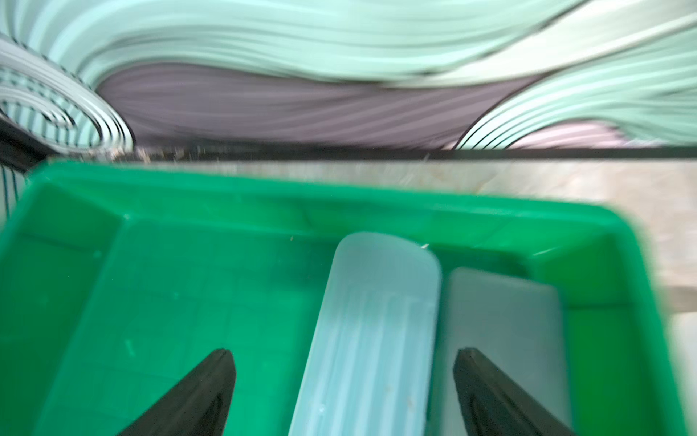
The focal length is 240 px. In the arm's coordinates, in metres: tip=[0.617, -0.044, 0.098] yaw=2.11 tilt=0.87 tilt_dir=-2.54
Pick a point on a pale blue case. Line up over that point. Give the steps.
Pale blue case: pixel (370, 332)
Where the gripper would land: (354, 345)
Gap right in the picture ≈ 0.010 m
Gap up in the picture ≈ 0.008 m
Picture right, in the arm's axes = (cos(yaw), sin(yaw)) = (cos(2.11), sin(2.11)) = (-0.513, 0.858)
Picture up, in the arm's axes = (-sin(yaw), cos(yaw)) = (-0.858, -0.513)
Move = gap right × picture right + gap up × picture up = 0.010 × (-0.513, 0.858) + 0.008 × (-0.858, -0.513) = (-0.012, 0.004) m
Target = tip + move = (0.617, -0.044) + (-0.012, 0.004) = (0.605, -0.040) m
Distance to move = √((-0.012)² + 0.004²) = 0.013 m
Lined up before the move (within 0.02 m)? 0.013 < 0.02, so yes
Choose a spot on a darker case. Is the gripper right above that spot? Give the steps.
Darker case: pixel (505, 321)
Where the gripper would land: (354, 345)
Gap right in the picture ≈ 0.099 m
Gap up in the picture ≈ 0.013 m
Picture right, in the arm's axes = (cos(yaw), sin(yaw)) = (cos(2.11), sin(2.11)) = (-0.513, 0.858)
Picture up, in the arm's axes = (-sin(yaw), cos(yaw)) = (-0.858, -0.513)
Move = gap right × picture right + gap up × picture up = 0.099 × (-0.513, 0.858) + 0.013 × (-0.858, -0.513) = (-0.062, 0.078) m
Target = tip + move = (0.617, -0.044) + (-0.062, 0.078) = (0.555, 0.034) m
Distance to move = √((-0.062)² + 0.078²) = 0.100 m
Lined up (within 0.02 m)? 0.100 ≥ 0.02, so no
